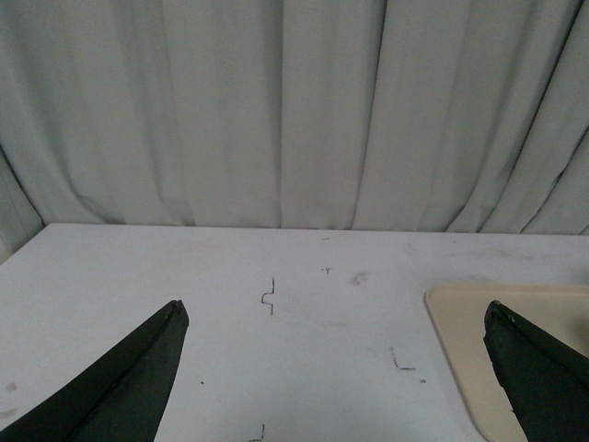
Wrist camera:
(1) What's the camera depth reading for pixel x=100, y=79? Give it in inches. No need to be exact. Return JSON.
Solution: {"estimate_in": 18}
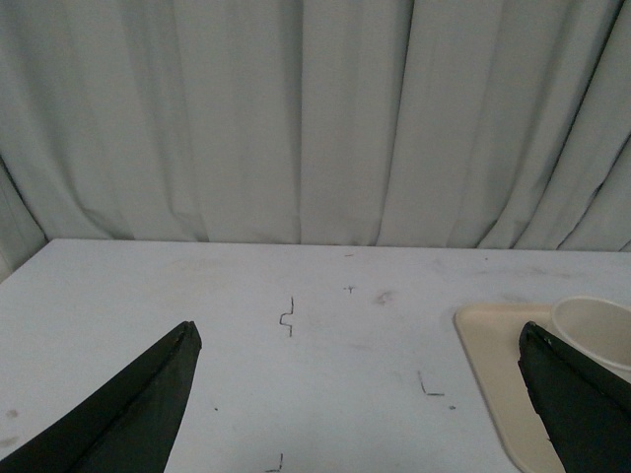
(2) What's the camera depth reading for pixel x=329, y=258? Give it in inches. No need to be exact. Return JSON.
Solution: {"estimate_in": 23}
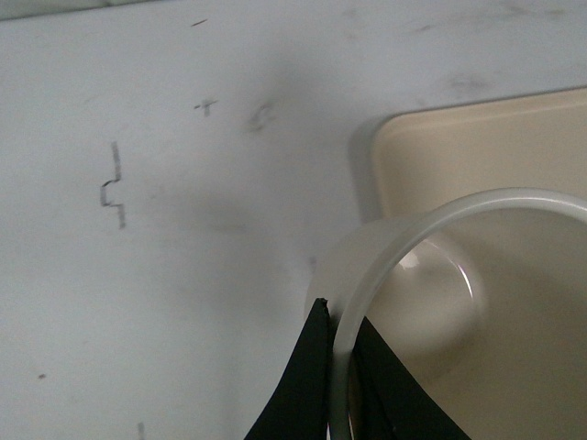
(3) What's the camera depth reading for pixel x=364, y=67? Give it in inches. No need to be exact. Return JSON.
Solution: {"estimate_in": 12}
